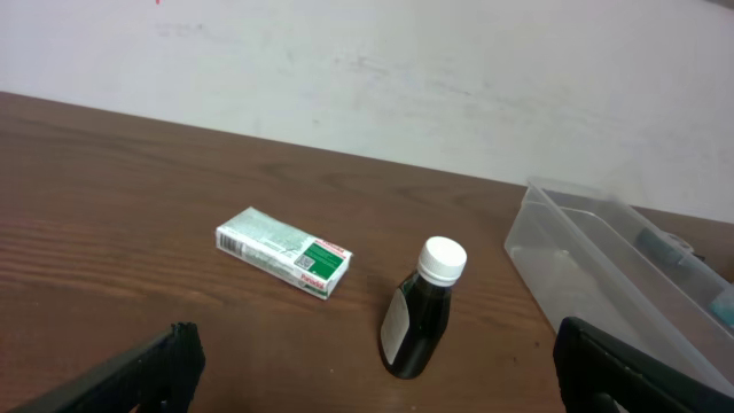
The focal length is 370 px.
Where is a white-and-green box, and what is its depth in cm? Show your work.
Location: (304, 259)
Edge pixels: (225, 222), (340, 277)
Apparent span = sqrt((340 - 225)^2 + (277 - 222)^2) = 127 px
True span ≈ 12.3 cm
Depth = focal length * true span / apparent span = 370 * 12.3 / 127 = 35.8 cm
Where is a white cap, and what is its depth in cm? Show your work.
Location: (442, 262)
Edge pixels: (431, 283), (452, 239)
Apparent span = sqrt((452 - 431)^2 + (283 - 239)^2) = 49 px
True span ≈ 3.4 cm
Depth = focal length * true span / apparent span = 370 * 3.4 / 49 = 25.7 cm
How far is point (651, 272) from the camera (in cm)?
38.8
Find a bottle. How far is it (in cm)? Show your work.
Location: (416, 317)
Edge pixels: (394, 296), (447, 317)
Apparent span = sqrt((447 - 394)^2 + (317 - 296)^2) = 57 px
True span ≈ 4.2 cm
Depth = focal length * true span / apparent span = 370 * 4.2 / 57 = 27.3 cm
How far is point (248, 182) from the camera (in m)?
0.478
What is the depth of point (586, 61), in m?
0.575
